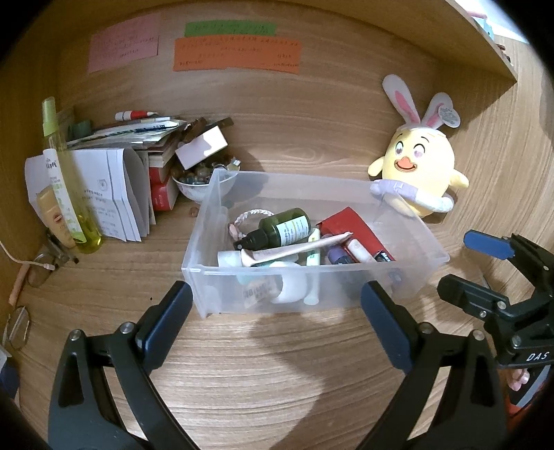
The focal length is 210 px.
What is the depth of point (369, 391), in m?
0.13
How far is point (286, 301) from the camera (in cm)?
17.9
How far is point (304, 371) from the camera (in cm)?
15.0
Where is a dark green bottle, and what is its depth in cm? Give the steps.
Position in the image: (287, 227)
Endpoints: (234, 246), (309, 220)
Span in the image = √((309 − 234)² + (246 − 220)²) = 79 px
True span ≈ 9.2 cm
Depth = focal length × true span ÷ span in the image = 210 × 9.2 ÷ 79 = 24.5 cm
